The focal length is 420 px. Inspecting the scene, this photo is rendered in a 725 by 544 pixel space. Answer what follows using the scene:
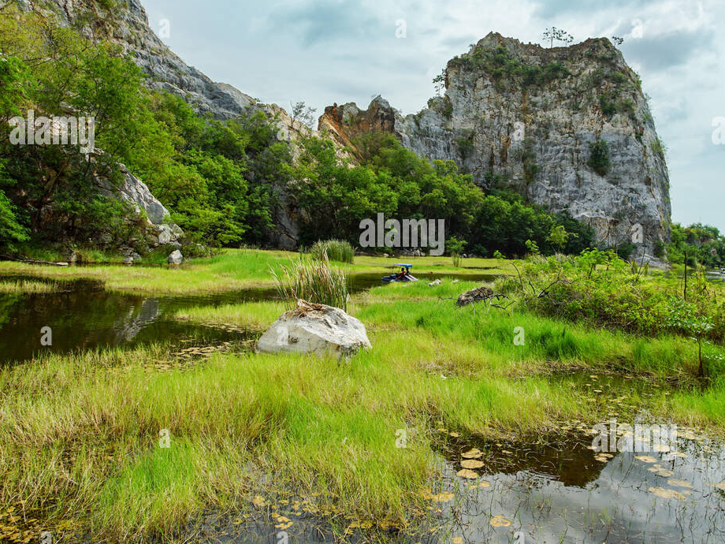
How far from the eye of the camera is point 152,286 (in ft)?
54.3

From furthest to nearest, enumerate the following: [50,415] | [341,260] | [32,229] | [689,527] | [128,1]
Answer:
[128,1]
[341,260]
[32,229]
[50,415]
[689,527]

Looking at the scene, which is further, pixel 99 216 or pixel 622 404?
pixel 99 216

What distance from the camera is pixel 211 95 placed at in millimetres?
68226

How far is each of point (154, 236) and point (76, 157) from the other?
5781 mm

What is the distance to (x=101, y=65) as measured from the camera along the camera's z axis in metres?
26.8

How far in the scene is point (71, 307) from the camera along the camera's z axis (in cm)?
1160

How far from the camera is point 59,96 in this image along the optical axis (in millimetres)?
26326

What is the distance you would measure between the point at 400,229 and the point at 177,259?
133ft

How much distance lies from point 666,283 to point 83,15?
68.1 meters

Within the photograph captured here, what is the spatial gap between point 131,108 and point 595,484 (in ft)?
104

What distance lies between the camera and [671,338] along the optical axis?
751cm

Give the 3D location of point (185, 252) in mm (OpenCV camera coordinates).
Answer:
(-11742, -1303, 29596)

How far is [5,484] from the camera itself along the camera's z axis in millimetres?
3435

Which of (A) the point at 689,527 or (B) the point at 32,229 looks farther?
(B) the point at 32,229

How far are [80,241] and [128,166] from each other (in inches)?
279

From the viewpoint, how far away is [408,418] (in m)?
4.95

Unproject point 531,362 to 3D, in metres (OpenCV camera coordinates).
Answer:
(3.04, 1.61, 7.18)

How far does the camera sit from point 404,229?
63.9m

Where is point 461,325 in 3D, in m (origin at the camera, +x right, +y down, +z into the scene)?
(2.37, 1.25, 9.64)

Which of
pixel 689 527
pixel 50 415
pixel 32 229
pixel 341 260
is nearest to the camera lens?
pixel 689 527

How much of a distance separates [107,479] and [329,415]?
203 cm

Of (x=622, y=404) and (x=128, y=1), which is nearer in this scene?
(x=622, y=404)
